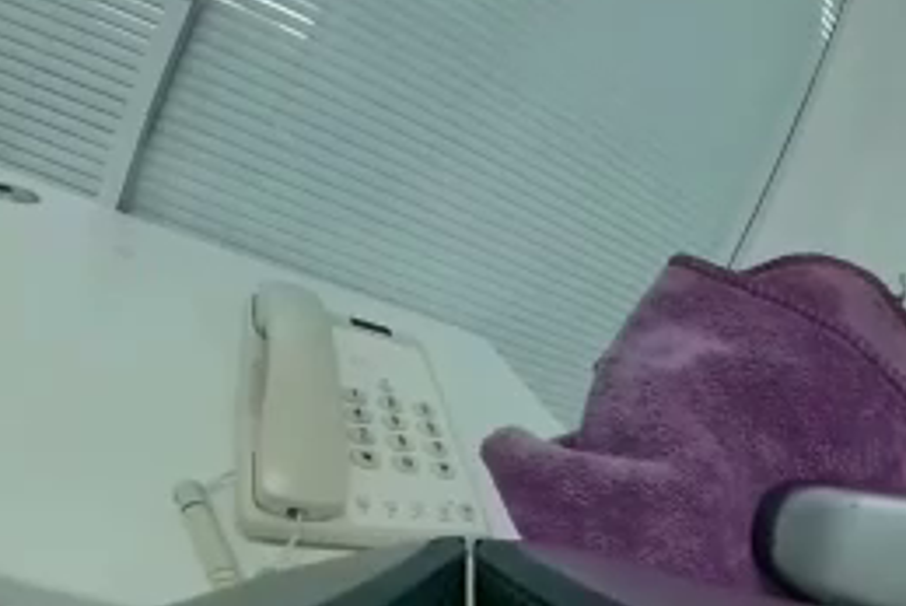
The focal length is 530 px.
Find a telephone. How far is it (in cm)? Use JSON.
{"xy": [351, 453], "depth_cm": 31.8}
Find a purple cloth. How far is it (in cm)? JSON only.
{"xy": [771, 373], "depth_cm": 11.5}
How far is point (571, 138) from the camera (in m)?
0.859
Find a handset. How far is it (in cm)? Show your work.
Position in the image: (288, 394)
Edges: (243, 402), (337, 402)
Span in the image = 337 − 243 = 94 px
Physical span ≈ 5.8 cm
Distance = focal length × physical span ÷ span in the image = 530 × 5.8 ÷ 94 = 32.7 cm
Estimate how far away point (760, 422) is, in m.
0.114
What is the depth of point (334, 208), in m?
0.773
